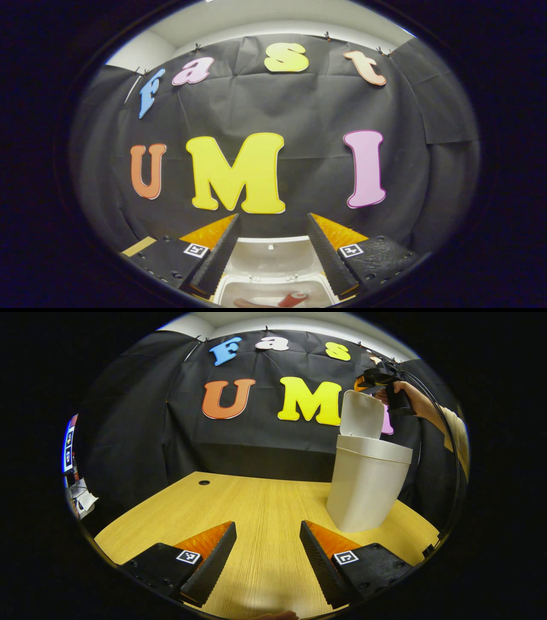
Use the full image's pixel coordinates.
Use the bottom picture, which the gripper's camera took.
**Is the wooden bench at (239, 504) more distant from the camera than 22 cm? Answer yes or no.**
yes

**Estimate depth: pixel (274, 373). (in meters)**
roughly 0.556 m

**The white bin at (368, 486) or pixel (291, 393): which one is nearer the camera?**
the white bin at (368, 486)

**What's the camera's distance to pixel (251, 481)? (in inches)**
roughly 24.0 in

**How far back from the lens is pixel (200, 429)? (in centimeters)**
roughly 60.3 cm

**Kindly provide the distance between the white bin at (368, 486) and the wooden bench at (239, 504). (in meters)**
roughly 0.363 m

